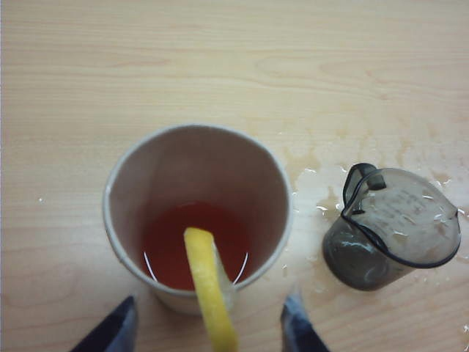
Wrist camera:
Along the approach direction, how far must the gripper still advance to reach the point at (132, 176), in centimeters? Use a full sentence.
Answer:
The forward offset of the point at (132, 176) from the gripper's fingertips along the tool axis is 5.8 cm.
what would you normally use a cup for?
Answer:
it's normally used for holding drinks.
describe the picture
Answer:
a close-up view looks down at a light wooden surface with a pale cup that's reddish inside, a yellow strip in front of it and a dark see-through container to the right, with blurry gripper tips at the bottom.
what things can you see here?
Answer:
a pale cup with a reddish inside, a yellow stick-like piece, a smoky see-through container, dark gripper tips and a wooden surface.
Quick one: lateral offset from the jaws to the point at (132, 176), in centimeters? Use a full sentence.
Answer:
The lateral shift required before the jaws line up with the point at (132, 176) is 3.7 cm to the left.
